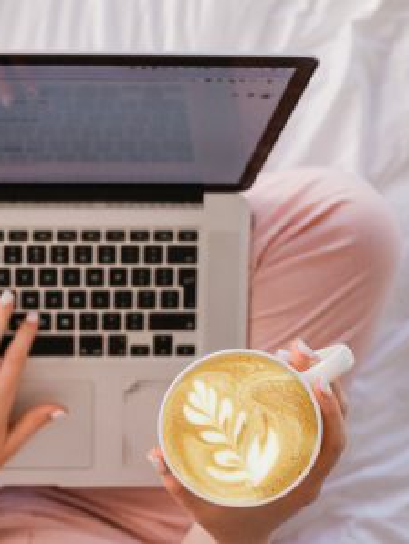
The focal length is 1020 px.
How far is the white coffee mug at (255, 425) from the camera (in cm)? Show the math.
Endpoints: (168, 468), (353, 353)
Real size: about 15.3 cm
Size in the image = sqrt((353 - 168)^2 + (468 - 353)^2) = 218 px
Depth = focal length * real size / size in the image = 1020 * 15.3 / 218 = 71.6 cm
